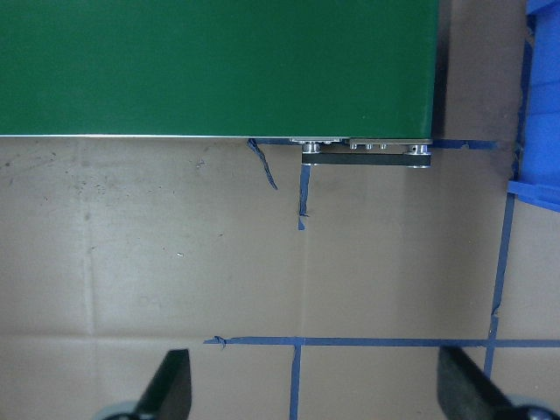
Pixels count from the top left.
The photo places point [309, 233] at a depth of 470 mm.
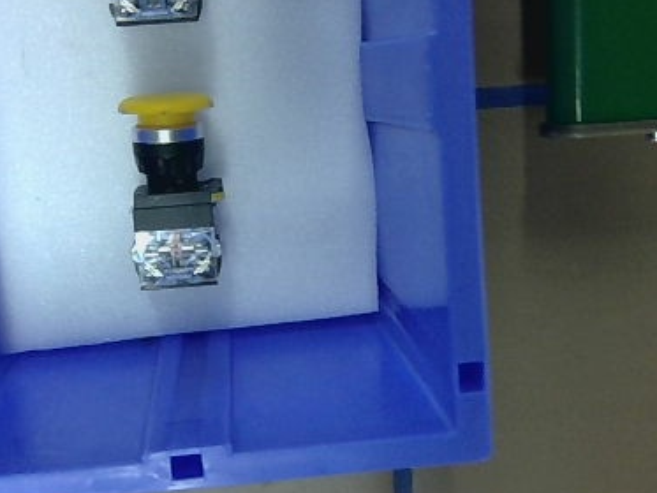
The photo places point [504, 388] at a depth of 427 mm.
